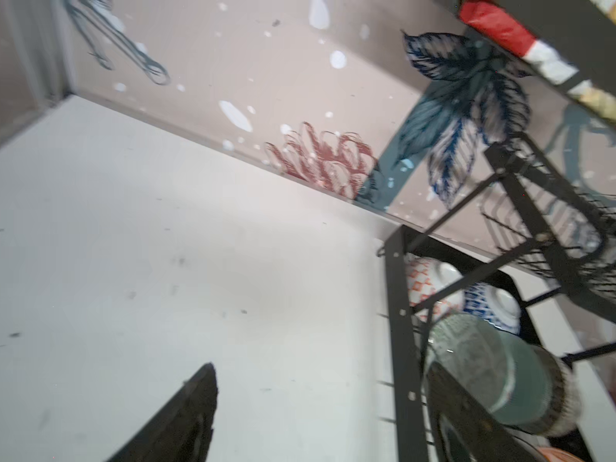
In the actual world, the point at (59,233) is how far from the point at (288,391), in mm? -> Roughly 305 millimeters
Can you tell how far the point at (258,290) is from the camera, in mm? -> Roughly 355 millimeters
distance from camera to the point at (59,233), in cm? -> Roughly 30.0 centimeters
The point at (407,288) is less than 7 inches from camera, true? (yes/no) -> No
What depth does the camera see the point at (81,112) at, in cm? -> Roughly 40.1 centimeters
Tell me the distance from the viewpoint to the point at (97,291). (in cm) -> Roughly 28.4 centimeters
